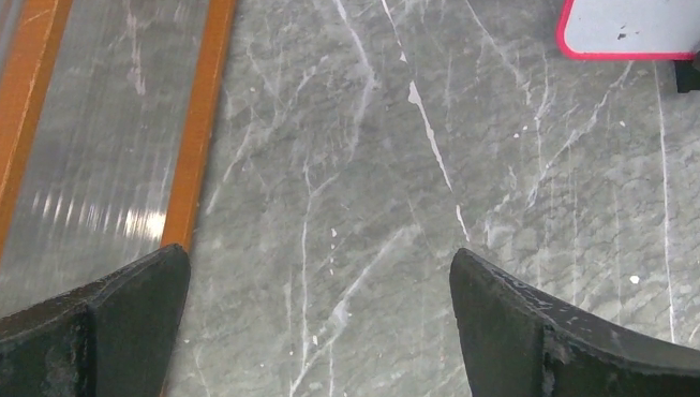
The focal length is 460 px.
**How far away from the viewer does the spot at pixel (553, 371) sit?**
3.1 in

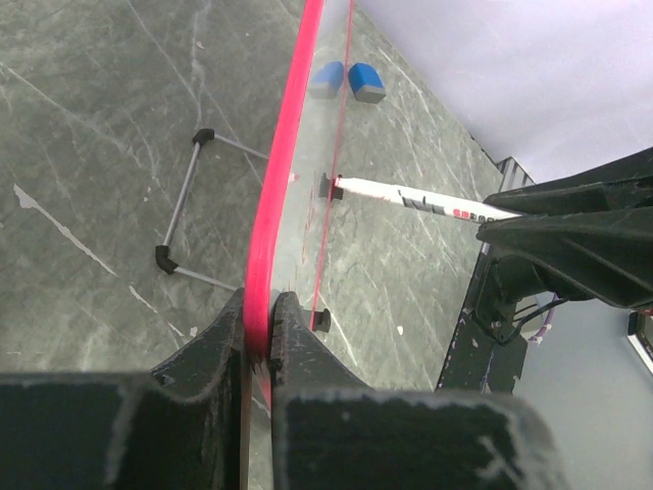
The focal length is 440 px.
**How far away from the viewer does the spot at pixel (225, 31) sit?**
19.6 in

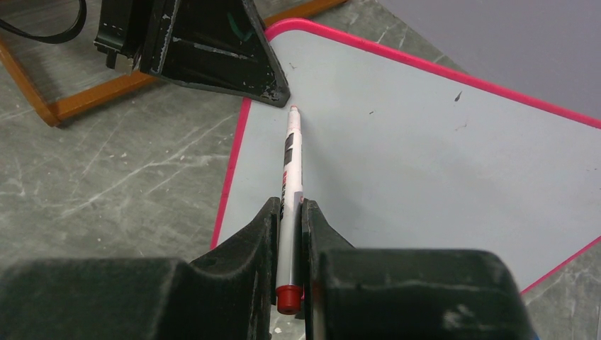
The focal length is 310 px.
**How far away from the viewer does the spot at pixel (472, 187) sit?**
11.1 in

